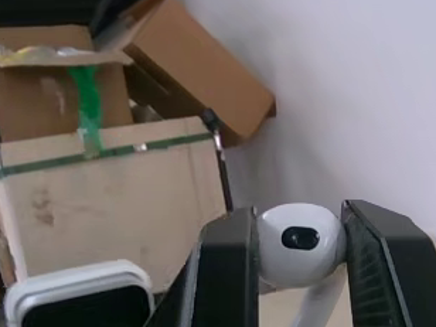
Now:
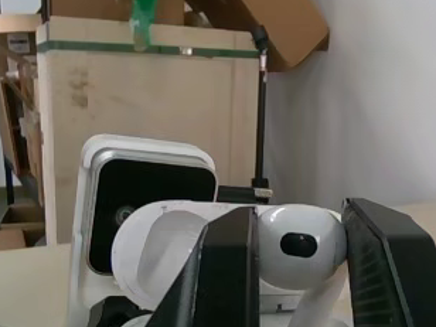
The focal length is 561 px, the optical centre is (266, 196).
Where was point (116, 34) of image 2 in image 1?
[68, 147]
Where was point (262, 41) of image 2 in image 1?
[213, 122]
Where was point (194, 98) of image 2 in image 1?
[157, 191]
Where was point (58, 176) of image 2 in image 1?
hidden
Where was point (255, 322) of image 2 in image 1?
on the gripper
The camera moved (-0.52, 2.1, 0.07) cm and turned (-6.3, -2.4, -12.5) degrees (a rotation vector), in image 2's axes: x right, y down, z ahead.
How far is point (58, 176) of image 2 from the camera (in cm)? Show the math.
Match in image 1: hidden, so can't triangulate
Depth by eye ≈ 96.0 cm
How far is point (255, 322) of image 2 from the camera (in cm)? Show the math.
Match in image 1: it moves with the camera, so can't triangulate
Depth by eye ≈ 6.5 cm
